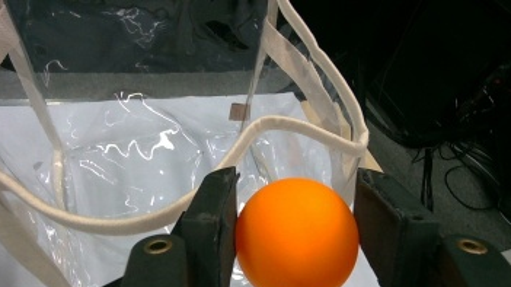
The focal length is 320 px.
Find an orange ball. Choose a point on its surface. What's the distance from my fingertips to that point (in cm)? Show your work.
Where the fingertips would meet: at (295, 192), depth ≈ 11.2 cm
Orange ball: at (297, 233), depth ≈ 8.5 cm
Ahead = object depth - fingertip depth = 8.5 - 11.2 = -2.7 cm
Right of the fingertips ≈ -0.1 cm
Down from the fingertips ≈ 0.9 cm
Total distance = √(ahead² + right² + down²) = √((-2.7)² + (-0.1)² + 0.9²) = 2.8 cm
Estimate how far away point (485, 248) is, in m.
0.066
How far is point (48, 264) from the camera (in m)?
0.164
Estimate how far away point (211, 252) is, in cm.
7.3
